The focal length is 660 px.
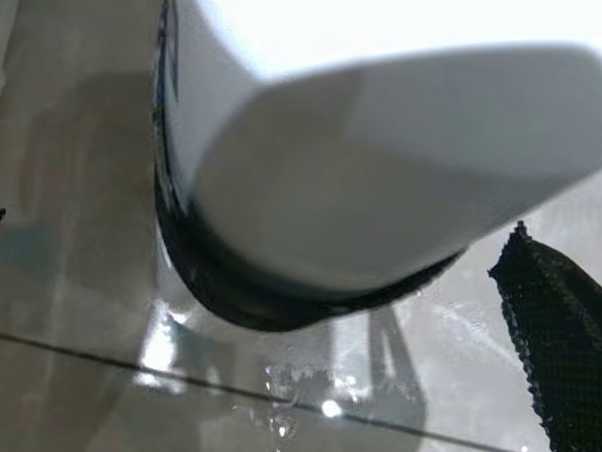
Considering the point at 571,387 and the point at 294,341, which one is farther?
the point at 294,341

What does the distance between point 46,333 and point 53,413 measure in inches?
1.26

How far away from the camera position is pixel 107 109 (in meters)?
0.27

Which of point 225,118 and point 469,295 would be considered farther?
point 469,295

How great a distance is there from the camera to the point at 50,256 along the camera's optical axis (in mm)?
256

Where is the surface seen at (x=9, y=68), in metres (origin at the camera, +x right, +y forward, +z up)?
(-0.124, 0.269, 0.068)

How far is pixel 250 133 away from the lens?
0.216 feet

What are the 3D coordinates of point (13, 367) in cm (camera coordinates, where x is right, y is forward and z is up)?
(-11.4, 24.4, -5.6)

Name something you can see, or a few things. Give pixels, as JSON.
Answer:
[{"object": "black base ring", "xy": [270, 306]}]

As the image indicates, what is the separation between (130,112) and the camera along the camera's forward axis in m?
0.28

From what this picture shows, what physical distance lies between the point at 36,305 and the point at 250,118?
0.22m

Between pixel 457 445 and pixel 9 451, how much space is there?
18.3 cm

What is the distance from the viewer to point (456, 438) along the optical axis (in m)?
0.28

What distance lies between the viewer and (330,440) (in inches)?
10.52

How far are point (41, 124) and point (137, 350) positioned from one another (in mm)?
103

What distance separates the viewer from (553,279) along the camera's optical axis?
0.365ft

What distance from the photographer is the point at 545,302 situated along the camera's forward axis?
4.40 inches

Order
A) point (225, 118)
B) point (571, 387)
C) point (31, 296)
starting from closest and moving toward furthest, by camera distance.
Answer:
point (225, 118)
point (571, 387)
point (31, 296)
